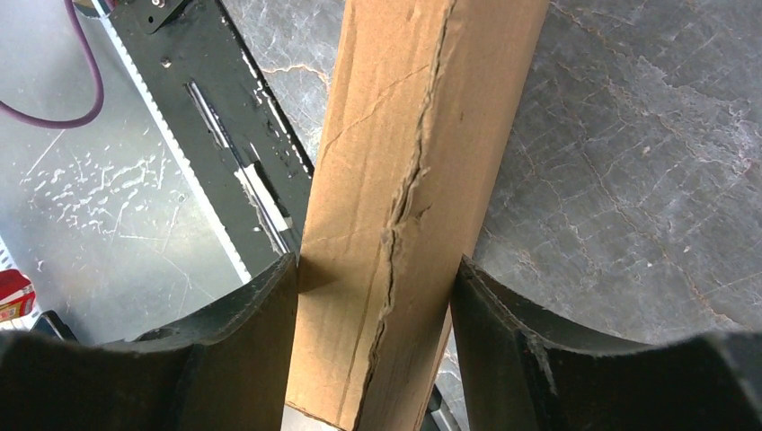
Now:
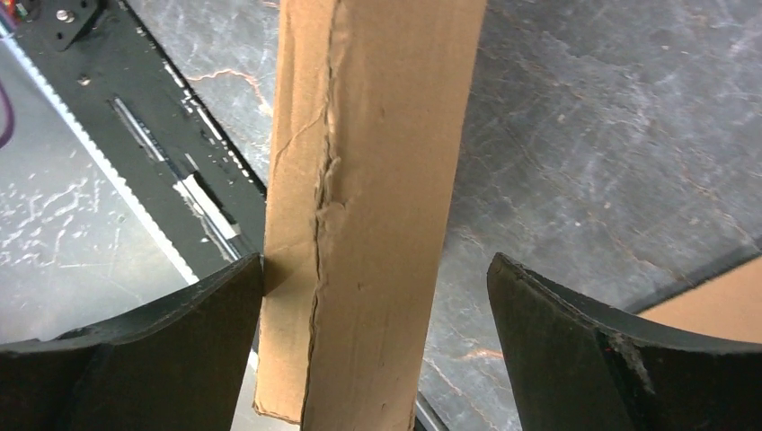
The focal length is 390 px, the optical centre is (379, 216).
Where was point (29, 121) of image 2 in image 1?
[111, 96]
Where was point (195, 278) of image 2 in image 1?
[243, 266]
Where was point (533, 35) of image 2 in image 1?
[627, 59]
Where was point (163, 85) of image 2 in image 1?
[238, 75]
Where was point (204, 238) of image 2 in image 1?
[256, 227]
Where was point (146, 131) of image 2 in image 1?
[216, 117]
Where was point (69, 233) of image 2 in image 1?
[132, 205]
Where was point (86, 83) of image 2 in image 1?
[168, 65]
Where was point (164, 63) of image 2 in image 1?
[242, 53]
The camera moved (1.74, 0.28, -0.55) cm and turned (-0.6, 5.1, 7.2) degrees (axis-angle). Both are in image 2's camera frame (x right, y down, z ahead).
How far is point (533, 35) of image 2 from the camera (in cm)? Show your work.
Same point in image 1: (627, 59)
Lens distortion: small
With the camera's turn undone = (627, 59) rotated by (0.6, -5.1, -7.2) degrees = (561, 35)
Disparity in x = 561 - 533 = 28 px
Pixels from centre = 561 - 379 = 182 px
Depth = (focal length · move right - pixels from centre · move ahead) / disparity = (390 · 1.74 - 182 · (-0.55)) / 28 = (678.6 - (-100.1)) / 28 = 778.7 / 28 = 27.8 cm
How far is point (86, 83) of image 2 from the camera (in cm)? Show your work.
Same point in image 1: (168, 65)
Lens distortion: small
With the camera's turn undone = (168, 65) rotated by (0.6, -5.1, -7.2) degrees = (101, 83)
Disparity in x = 101 - 86 = 15 px
Pixels from centre = 101 - 379 = -278 px
Depth = (focal length · move right - pixels from centre · move ahead) / disparity = (390 · 1.74 - (-278) · (-0.55)) / 15 = (678.6 - 152.9) / 15 = 525.7 / 15 = 35.0 cm
